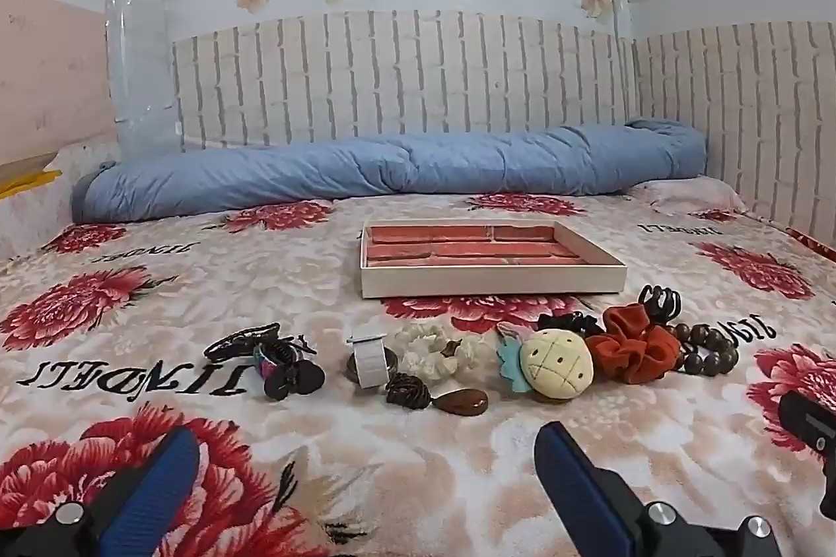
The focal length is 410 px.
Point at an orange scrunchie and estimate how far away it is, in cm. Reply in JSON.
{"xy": [637, 350], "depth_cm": 25.1}
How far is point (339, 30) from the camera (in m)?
1.187
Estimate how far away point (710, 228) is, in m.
0.736
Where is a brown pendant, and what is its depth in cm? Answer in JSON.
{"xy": [469, 401], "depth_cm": 28.0}
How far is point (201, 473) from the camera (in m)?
0.223
